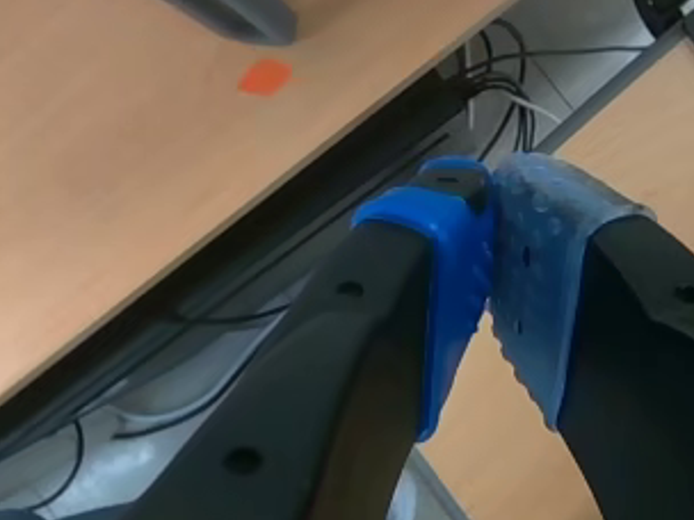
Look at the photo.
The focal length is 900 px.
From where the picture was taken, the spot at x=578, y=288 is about 10.5 cm away.
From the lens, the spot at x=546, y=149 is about 45.4 cm away.
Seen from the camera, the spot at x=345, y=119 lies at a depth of 48.3 cm.
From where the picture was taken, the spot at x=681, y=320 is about 8.5 cm away.
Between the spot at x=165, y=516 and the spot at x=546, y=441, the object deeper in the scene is the spot at x=546, y=441.
